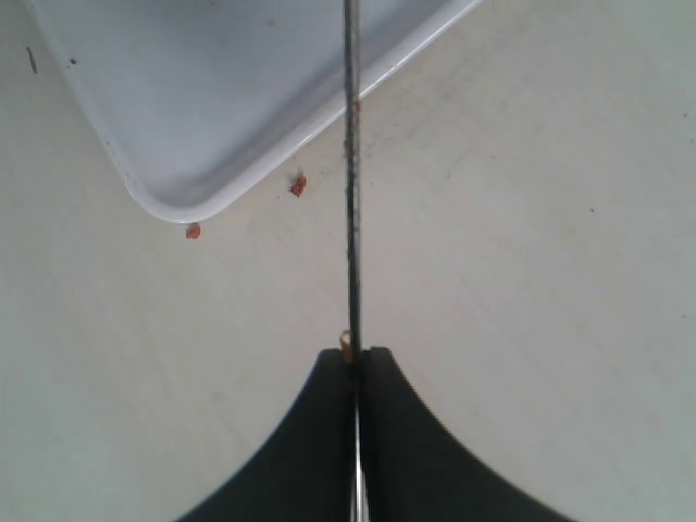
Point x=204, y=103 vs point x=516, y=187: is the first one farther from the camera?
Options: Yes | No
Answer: Yes
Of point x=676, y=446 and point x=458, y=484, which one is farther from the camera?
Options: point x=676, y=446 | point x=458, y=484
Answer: point x=676, y=446
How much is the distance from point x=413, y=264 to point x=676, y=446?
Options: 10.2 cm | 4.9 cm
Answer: 10.2 cm
